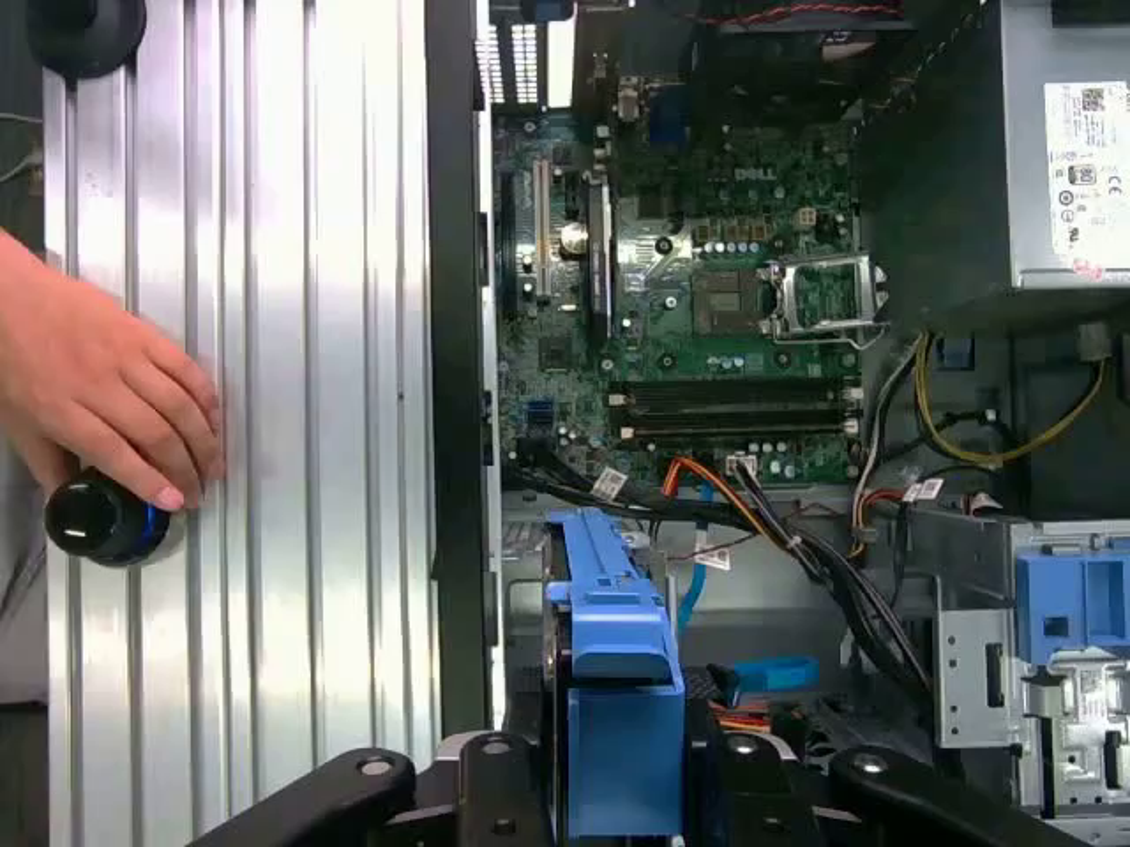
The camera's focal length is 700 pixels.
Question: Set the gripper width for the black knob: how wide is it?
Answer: 4.4 cm

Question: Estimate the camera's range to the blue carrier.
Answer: 12.4 cm

